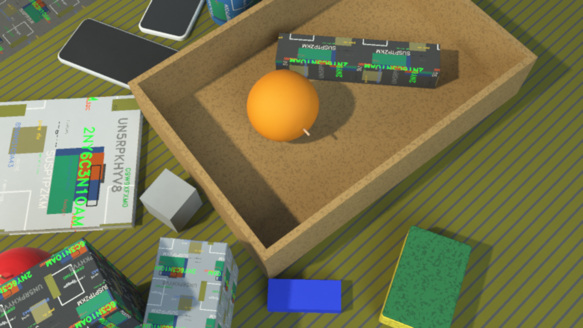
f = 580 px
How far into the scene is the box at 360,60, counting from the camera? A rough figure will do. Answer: 702 mm
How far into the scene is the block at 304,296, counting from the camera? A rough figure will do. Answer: 603 mm
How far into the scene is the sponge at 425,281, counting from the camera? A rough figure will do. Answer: 584 mm
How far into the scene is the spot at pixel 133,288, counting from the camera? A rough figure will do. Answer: 592 mm
